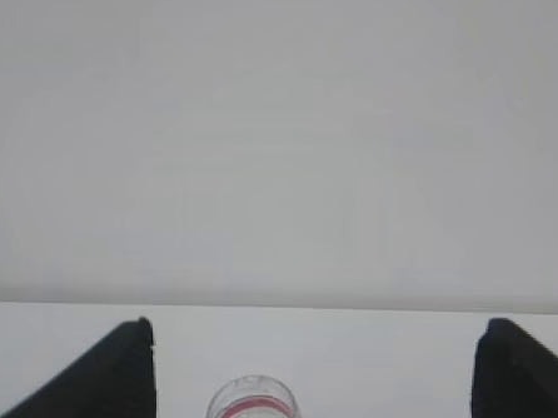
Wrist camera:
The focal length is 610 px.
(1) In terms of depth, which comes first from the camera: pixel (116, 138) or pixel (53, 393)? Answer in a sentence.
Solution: Between pixel (116, 138) and pixel (53, 393), the one more in the foreground is pixel (53, 393).
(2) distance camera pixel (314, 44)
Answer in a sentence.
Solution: From where the picture was taken, pixel (314, 44) is about 0.41 m away.
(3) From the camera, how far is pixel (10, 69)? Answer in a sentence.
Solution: Pixel (10, 69) has a depth from the camera of 0.44 m.
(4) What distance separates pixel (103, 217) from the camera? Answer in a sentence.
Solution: The distance between the camera and pixel (103, 217) comes out to 0.52 m.
